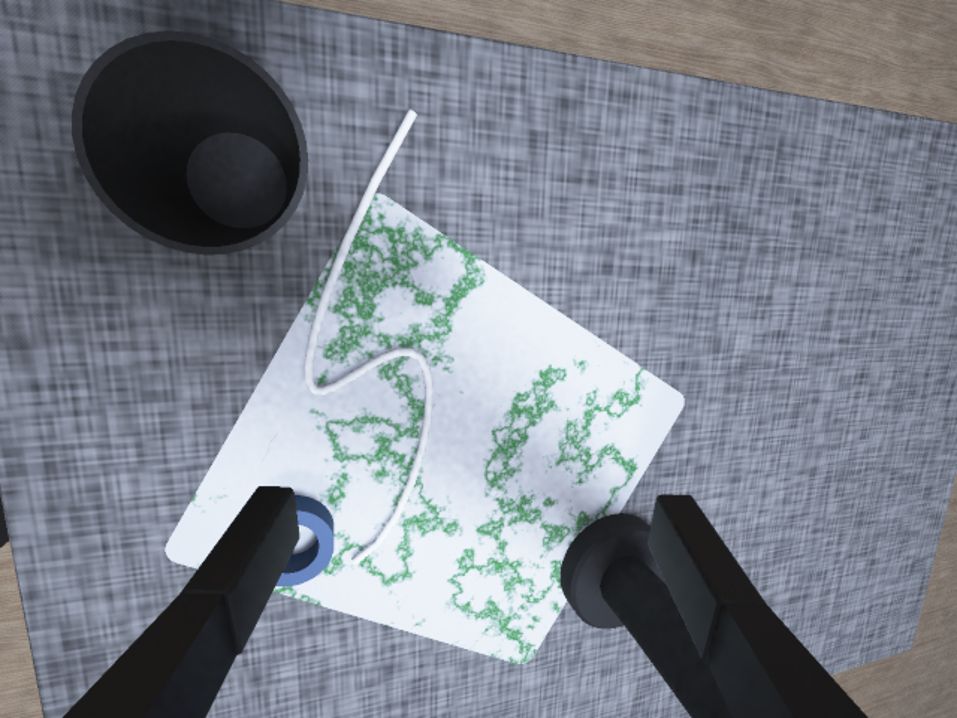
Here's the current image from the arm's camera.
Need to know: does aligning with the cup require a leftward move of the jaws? Yep
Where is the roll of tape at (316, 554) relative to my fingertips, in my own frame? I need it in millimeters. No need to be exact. left 98; down 129; forward 125
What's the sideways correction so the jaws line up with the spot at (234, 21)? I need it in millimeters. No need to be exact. left 121
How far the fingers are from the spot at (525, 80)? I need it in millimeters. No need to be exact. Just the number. 265
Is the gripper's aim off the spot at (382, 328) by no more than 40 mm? Nope
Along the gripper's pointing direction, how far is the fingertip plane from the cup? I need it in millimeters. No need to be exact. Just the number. 150
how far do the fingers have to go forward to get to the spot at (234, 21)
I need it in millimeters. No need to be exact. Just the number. 177
